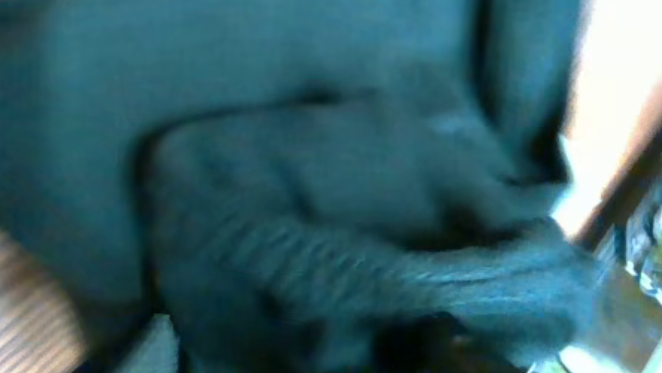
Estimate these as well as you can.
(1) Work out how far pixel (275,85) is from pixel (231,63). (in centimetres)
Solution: 1.6 cm
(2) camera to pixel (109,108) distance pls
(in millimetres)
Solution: Roughly 114 mm.
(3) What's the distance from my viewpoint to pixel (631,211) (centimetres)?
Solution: 42.8 cm, roughly.
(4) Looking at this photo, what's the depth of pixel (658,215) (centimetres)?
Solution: It's 45.1 cm away.
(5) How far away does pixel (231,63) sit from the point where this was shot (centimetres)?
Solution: I'd say 13.5 cm.
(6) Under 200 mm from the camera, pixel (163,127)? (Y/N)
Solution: Y
